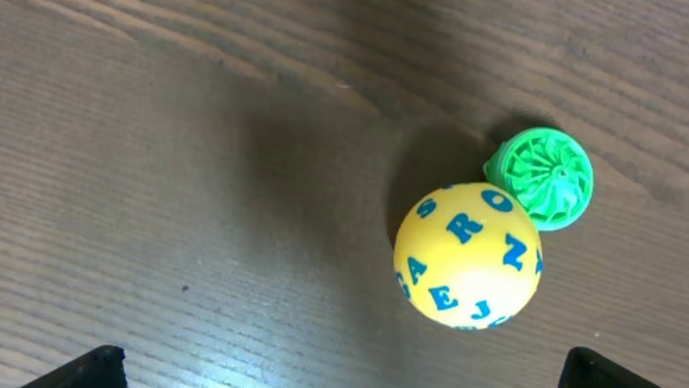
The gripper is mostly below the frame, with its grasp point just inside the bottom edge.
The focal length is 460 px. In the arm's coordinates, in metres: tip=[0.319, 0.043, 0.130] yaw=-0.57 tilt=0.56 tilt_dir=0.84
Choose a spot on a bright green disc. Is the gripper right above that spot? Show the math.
Bright green disc: pixel (539, 166)
Going straight down, the gripper lands at: (306, 302)
Error right in the picture ≈ 0.109 m
Error up in the picture ≈ 0.069 m
Picture right, in the arm's axes = (cos(yaw), sin(yaw)) = (cos(-0.57), sin(-0.57)) = (0.842, -0.540)
Picture up, in the arm's axes = (-sin(yaw), cos(yaw)) = (0.540, 0.842)
Move = error right * picture right + error up * picture up = 0.109 * (0.842, -0.540) + 0.069 * (0.540, 0.842) = (0.129, -0.001) m
New position = tip + move = (0.319, 0.043) + (0.129, -0.001) = (0.448, 0.042) m
Length of the move = sqrt(0.129^2 + (-0.001)^2) = 0.129 m
Lined up (within 0.02 m)? 0.129 >= 0.02, so no
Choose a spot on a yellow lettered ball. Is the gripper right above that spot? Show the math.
Yellow lettered ball: pixel (467, 240)
Going straight down, the gripper lands at: (306, 302)
Error right in the picture ≈ 0.060 m
Error up in the picture ≈ 0.032 m
Picture right, in the arm's axes = (cos(yaw), sin(yaw)) = (cos(-0.57), sin(-0.57)) = (0.842, -0.540)
Picture up, in the arm's axes = (-sin(yaw), cos(yaw)) = (0.540, 0.842)
Move = error right * picture right + error up * picture up = 0.060 * (0.842, -0.540) + 0.032 * (0.540, 0.842) = (0.068, -0.005) m
New position = tip + move = (0.319, 0.043) + (0.068, -0.005) = (0.387, 0.038) m
Length of the move = sqrt(0.068^2 + (-0.005)^2) = 0.068 m
Lined up (within 0.02 m)? 0.068 >= 0.02, so no
